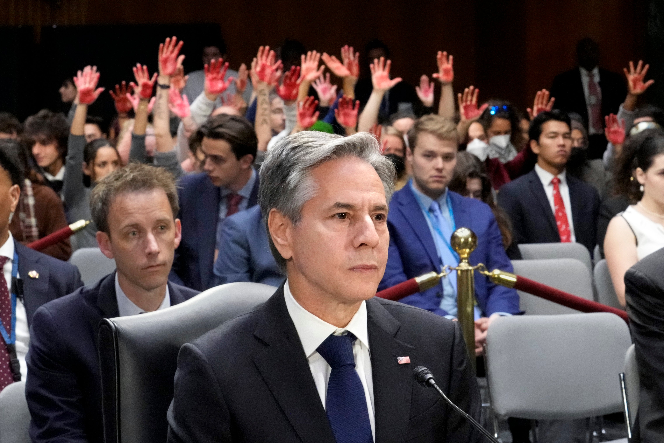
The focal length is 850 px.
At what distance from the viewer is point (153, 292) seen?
7.73ft

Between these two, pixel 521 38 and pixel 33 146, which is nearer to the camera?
pixel 33 146

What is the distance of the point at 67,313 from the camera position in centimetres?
213

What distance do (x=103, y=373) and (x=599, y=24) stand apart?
7.64 metres

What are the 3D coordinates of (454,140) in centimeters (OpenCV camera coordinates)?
(56, -37, 390)

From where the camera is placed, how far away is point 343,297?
1.54 m

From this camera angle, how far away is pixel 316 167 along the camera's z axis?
1562mm

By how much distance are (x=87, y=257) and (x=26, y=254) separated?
100cm

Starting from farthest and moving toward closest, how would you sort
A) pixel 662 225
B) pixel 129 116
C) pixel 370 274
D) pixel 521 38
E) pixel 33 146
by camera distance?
pixel 521 38 → pixel 129 116 → pixel 33 146 → pixel 662 225 → pixel 370 274

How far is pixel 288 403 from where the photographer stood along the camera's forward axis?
4.94ft

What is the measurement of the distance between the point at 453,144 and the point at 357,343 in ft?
7.86

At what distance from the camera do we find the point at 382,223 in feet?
5.25

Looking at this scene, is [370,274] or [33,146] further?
[33,146]

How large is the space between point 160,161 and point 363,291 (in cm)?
337

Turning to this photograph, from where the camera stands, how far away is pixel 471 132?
6172 mm

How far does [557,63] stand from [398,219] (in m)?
5.22

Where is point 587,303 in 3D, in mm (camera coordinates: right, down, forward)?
(929, 296, 3080)

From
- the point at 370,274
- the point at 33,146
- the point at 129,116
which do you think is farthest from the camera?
the point at 129,116

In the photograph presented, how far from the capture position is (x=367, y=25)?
28.9 ft

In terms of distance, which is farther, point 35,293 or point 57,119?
point 57,119

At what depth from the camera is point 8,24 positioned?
7.92m

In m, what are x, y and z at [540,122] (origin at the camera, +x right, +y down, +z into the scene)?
(1.30, -0.62, 5.30)

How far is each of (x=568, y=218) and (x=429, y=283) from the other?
247cm
